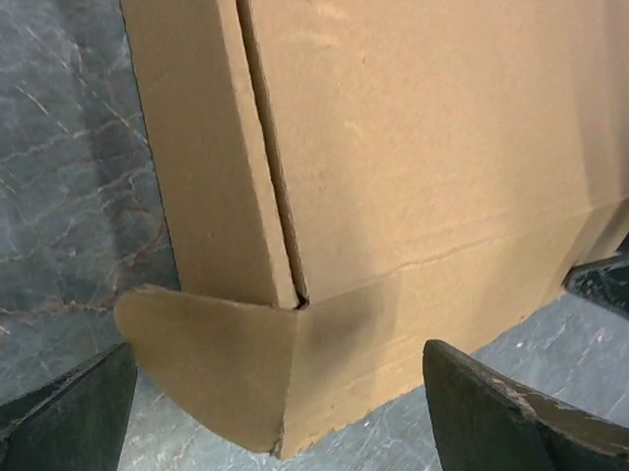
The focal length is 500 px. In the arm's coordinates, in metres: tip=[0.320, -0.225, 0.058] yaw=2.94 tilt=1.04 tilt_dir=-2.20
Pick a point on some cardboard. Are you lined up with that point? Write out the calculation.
Cardboard: pixel (393, 161)
Where the gripper would land if it went straight down: (272, 353)
Offset right in the image ≈ 0.029 m
Offset up in the image ≈ 0.058 m
Image right, in the arm's axes = (cos(yaw), sin(yaw)) = (cos(2.94), sin(2.94)) = (-0.980, 0.200)
Image up, in the arm's axes = (-sin(yaw), cos(yaw)) = (-0.200, -0.980)
Move = offset right × image right + offset up × image up = 0.029 × (-0.980, 0.200) + 0.058 × (-0.200, -0.980) = (-0.040, -0.051) m
New position = tip + move = (0.320, -0.225) + (-0.040, -0.051) = (0.280, -0.276) m
Distance to move = √((-0.040)² + (-0.051)²) = 0.065 m
Lined up (within 0.02 m)? 0.065 ≥ 0.02, so no
